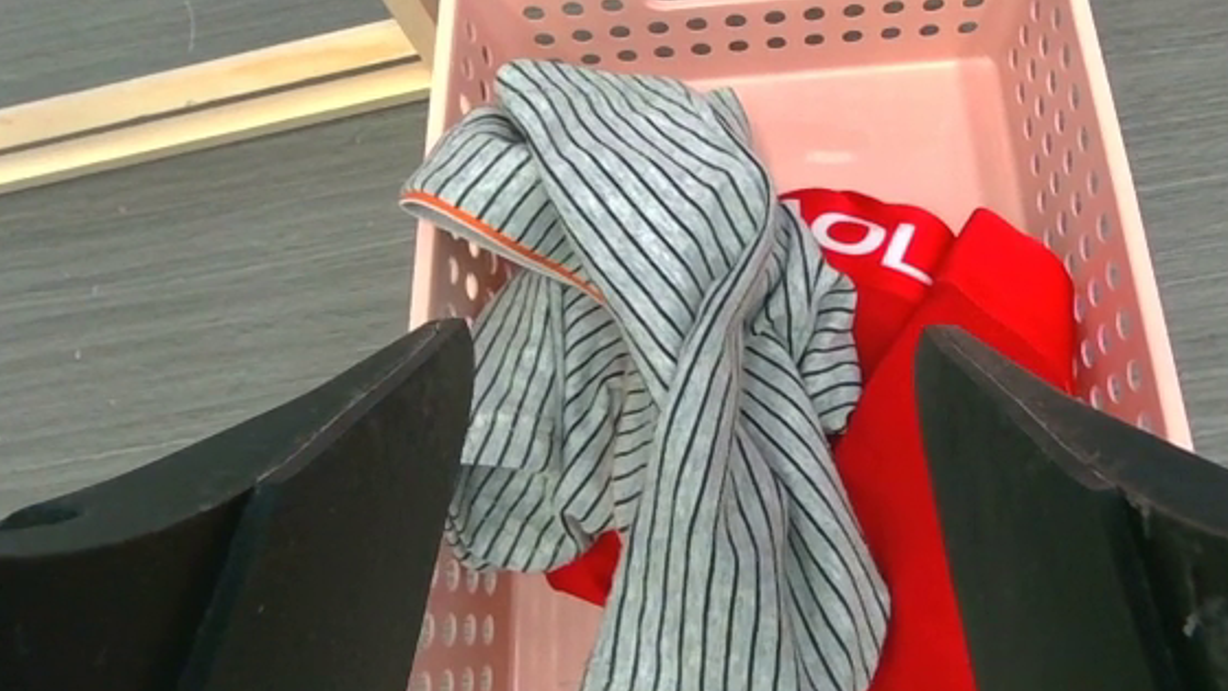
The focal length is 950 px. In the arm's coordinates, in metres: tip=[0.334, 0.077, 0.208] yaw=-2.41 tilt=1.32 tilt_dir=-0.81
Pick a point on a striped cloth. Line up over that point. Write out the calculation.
Striped cloth: pixel (667, 360)
Where the gripper would land: (742, 473)
Gap right in the picture ≈ -0.018 m
Gap up in the picture ≈ 0.025 m
Picture right, in the arm's axes = (cos(yaw), sin(yaw)) = (cos(-2.41), sin(-2.41)) = (-0.744, -0.668)
Picture up, in the arm's axes = (-sin(yaw), cos(yaw)) = (0.668, -0.744)
Move = gap right × picture right + gap up × picture up = -0.018 × (-0.744, -0.668) + 0.025 × (0.668, -0.744) = (0.030, -0.007) m
New position = tip + move = (0.334, 0.077) + (0.030, -0.007) = (0.364, 0.070) m
Distance to move = √(0.030² + (-0.007)²) = 0.031 m
Lined up before the move (within 0.02 m)? 0.031 ≥ 0.02, so no
